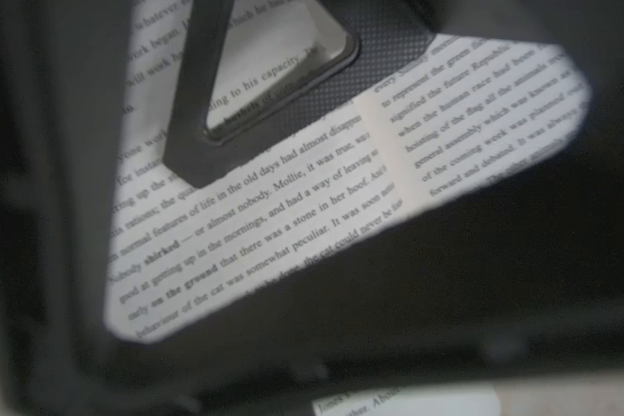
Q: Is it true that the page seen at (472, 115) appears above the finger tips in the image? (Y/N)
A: Y.
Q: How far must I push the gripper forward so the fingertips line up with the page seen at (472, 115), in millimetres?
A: About 75 millimetres along the axis.
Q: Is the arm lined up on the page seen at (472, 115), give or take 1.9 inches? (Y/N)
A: N
